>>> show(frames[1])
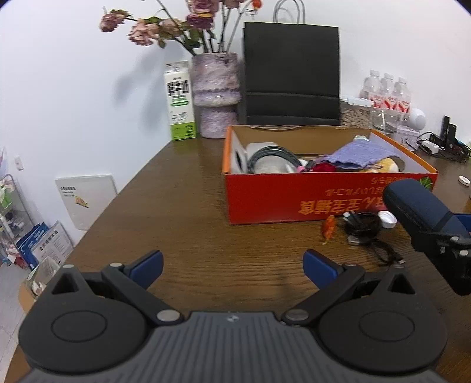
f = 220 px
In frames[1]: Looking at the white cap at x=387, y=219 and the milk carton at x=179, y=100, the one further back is the milk carton.
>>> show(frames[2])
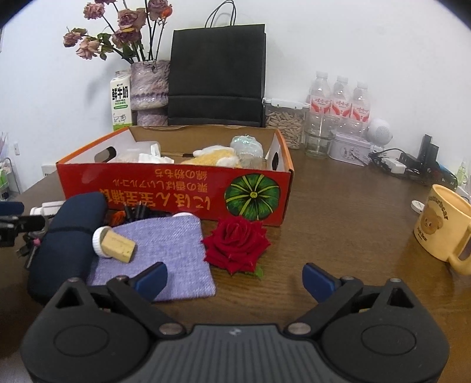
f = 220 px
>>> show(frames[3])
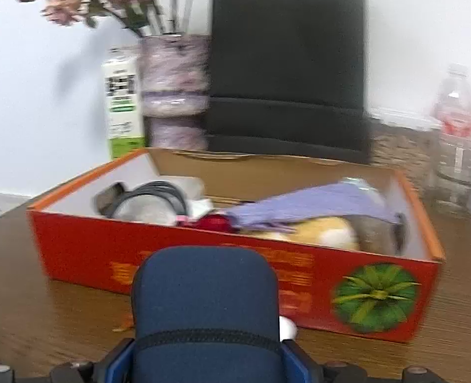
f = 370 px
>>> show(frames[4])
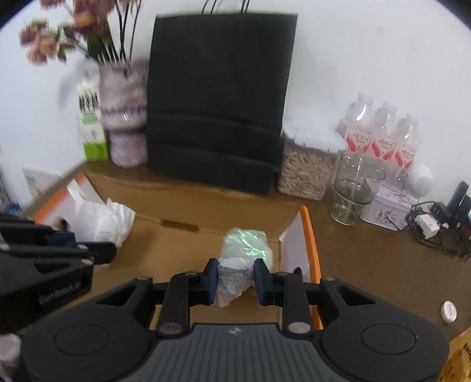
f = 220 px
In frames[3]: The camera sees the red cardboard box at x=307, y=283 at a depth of 0.24 meters.
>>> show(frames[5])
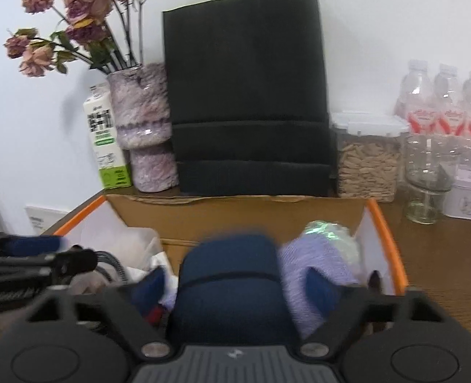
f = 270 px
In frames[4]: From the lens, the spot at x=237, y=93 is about 0.32 meters away.
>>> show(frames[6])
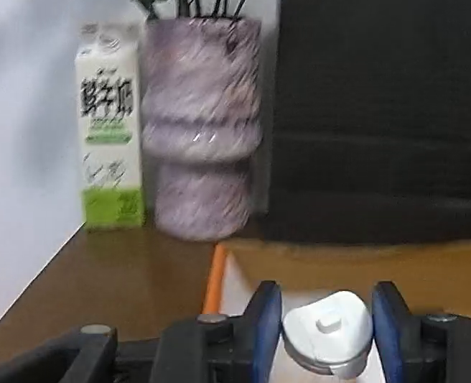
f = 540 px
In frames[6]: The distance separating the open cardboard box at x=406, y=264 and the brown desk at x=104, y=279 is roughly 0.29 meters.
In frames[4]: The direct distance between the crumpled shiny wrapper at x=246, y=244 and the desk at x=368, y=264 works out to 0.21 meters.
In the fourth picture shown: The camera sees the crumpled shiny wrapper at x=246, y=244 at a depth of 0.22 meters.
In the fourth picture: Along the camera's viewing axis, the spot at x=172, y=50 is 0.29 meters out.
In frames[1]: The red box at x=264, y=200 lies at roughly 0.25 meters from the camera.
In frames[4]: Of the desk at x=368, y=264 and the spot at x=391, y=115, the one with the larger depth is the spot at x=391, y=115.
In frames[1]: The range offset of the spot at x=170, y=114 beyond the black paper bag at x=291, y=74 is 0.09 meters.
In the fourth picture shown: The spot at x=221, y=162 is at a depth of 0.40 meters.
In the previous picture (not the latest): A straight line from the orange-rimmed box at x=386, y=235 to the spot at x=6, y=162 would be 1.41 meters long.
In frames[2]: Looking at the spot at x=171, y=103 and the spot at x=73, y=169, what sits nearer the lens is the spot at x=73, y=169.
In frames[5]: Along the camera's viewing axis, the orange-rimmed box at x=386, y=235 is 0.19 meters out.
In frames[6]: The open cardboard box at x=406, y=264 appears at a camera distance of 0.43 meters.
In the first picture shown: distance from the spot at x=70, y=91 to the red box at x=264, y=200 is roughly 0.93 meters
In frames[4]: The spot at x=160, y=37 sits 0.28 meters from the camera.
